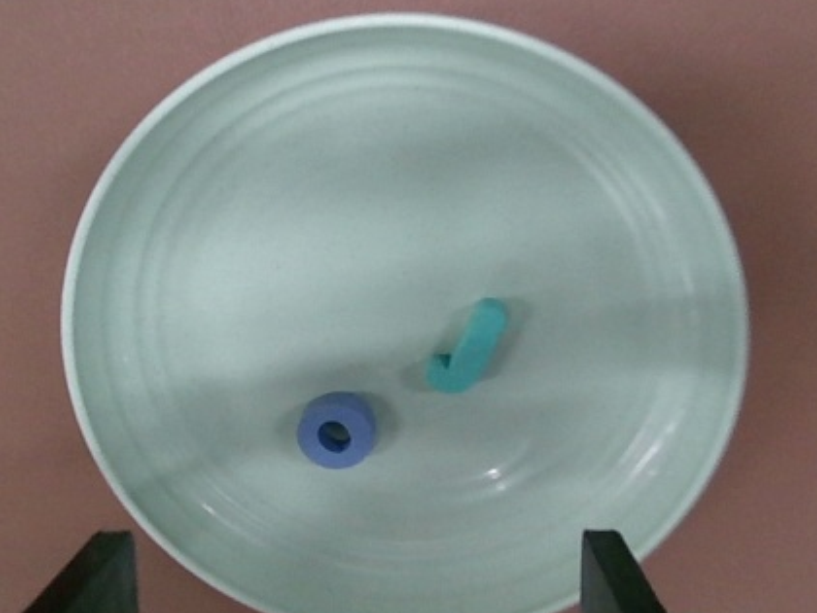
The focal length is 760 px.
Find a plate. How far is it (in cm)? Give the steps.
Pixel: (296, 234)
Endpoints: (63, 327), (745, 327)
Size in the image = 745 − 63 = 682 px
Physical size ≈ 19.2 cm
Distance = focal length × physical size ÷ size in the image = 760 × 19.2 ÷ 682 = 21.4 cm
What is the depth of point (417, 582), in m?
0.250
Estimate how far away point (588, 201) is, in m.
0.220
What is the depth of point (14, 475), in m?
0.260
